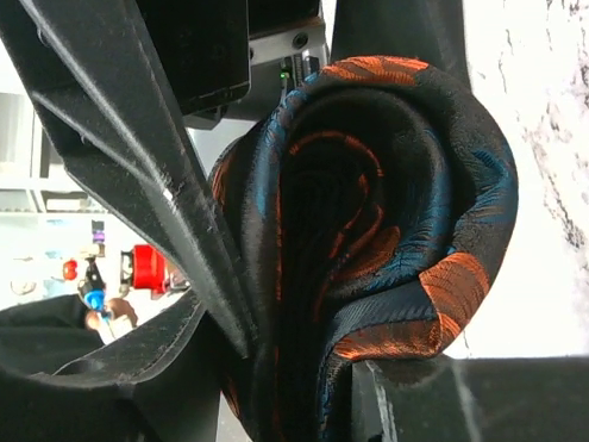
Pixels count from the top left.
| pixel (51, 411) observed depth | 0.04 meters |
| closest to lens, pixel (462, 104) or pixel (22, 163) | pixel (462, 104) |
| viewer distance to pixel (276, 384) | 0.09 meters |
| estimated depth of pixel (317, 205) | 0.10 meters |
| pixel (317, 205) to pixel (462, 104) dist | 0.04 meters |
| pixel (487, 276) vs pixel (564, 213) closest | pixel (487, 276) |
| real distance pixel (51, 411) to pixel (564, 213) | 0.19 meters |
